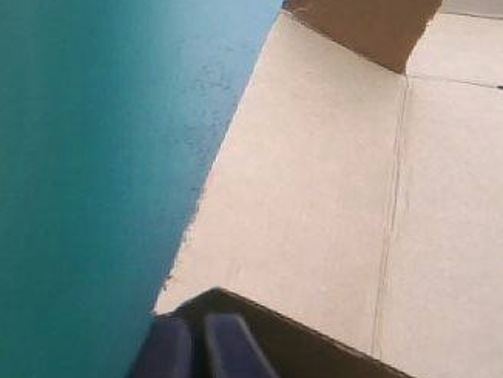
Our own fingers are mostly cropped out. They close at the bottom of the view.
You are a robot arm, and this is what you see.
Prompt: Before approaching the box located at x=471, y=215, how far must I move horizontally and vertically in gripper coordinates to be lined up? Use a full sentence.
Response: In the gripper's own frame, pointing the fingers straight at the box located at x=471, y=215 calls for a shift of 155 mm right and 98 mm down.

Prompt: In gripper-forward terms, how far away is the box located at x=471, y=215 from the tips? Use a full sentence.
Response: The forward offset of the box located at x=471, y=215 from the gripper's fingertips along the approach axis is 282 mm.

